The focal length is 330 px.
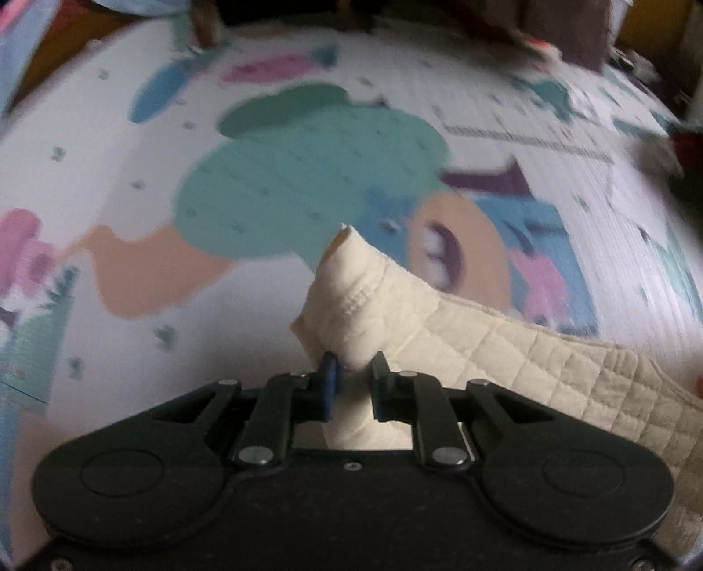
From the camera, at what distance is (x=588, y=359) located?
240 millimetres

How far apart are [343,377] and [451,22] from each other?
3.015 ft

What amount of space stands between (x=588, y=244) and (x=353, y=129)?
335 mm

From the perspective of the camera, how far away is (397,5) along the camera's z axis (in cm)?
68.5

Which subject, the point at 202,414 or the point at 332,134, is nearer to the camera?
the point at 202,414

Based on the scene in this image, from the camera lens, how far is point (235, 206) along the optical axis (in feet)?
1.13

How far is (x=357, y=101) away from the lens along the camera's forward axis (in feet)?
1.48

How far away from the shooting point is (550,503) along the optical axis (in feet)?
0.13

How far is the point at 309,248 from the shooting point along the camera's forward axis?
0.31 meters

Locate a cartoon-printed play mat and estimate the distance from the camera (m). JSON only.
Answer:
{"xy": [131, 289], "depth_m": 0.294}

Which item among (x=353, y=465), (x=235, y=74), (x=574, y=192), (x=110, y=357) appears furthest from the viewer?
(x=235, y=74)

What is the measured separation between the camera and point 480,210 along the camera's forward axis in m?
0.34

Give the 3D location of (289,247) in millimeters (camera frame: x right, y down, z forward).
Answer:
(-64, -37, 315)

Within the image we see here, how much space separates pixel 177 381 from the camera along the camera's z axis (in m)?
0.25

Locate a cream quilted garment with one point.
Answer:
(505, 343)

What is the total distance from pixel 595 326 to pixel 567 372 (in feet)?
0.25

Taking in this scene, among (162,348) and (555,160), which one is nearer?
(162,348)

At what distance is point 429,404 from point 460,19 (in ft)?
3.22

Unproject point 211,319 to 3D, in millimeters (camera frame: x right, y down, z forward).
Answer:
(-131, 31, 278)
